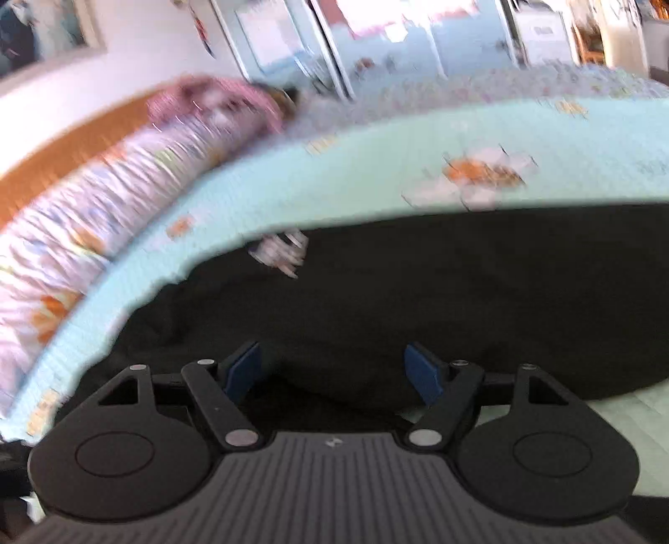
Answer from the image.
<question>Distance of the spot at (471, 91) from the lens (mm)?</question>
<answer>728 millimeters</answer>
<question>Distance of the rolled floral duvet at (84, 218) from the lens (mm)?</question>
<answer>551 millimeters</answer>
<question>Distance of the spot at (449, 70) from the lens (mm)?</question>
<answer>1720 millimeters</answer>
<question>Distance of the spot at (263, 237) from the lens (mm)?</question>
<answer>353 millimeters</answer>
